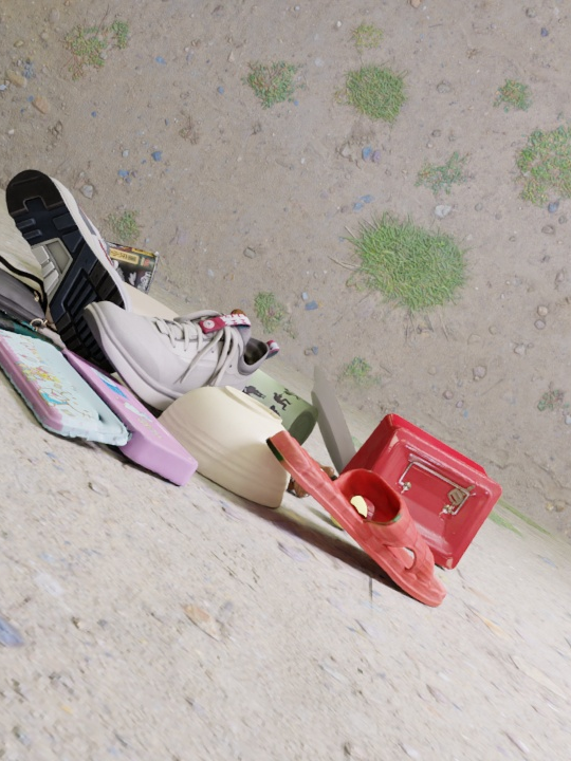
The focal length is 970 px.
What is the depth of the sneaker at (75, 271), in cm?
110.6
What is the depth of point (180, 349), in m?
0.969
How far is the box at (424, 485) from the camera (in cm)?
119.1
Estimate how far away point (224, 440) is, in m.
0.925
